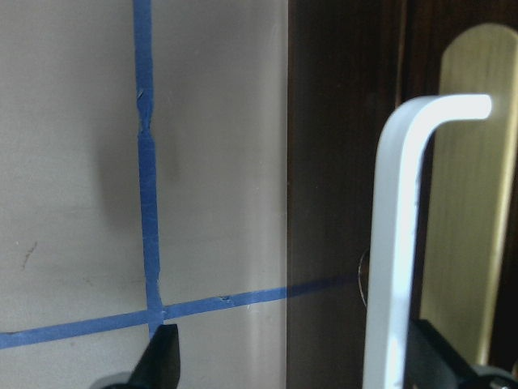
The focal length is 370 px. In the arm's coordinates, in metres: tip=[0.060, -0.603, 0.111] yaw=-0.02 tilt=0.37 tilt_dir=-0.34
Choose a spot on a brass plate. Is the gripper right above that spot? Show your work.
Brass plate: at (469, 203)
Where the gripper would land: (222, 244)
Error right in the image ≈ 0.045 m
Error up in the image ≈ 0.061 m
Image right, in the arm's axes = (cos(yaw), sin(yaw)) = (cos(-0.02), sin(-0.02)) = (1.000, -0.020)
Image up, in the arm's axes = (-sin(yaw), cos(yaw)) = (0.020, 1.000)
Move = error right · image right + error up · image up = 0.045 · (1.000, -0.020) + 0.061 · (0.020, 1.000) = (0.046, 0.060) m
Goal = tip + move = (0.060, -0.603) + (0.046, 0.060) = (0.106, -0.543) m
Distance to move = √(0.046² + 0.060²) = 0.076 m
Lined up (within 0.02 m)? 0.076 ≥ 0.02, so no
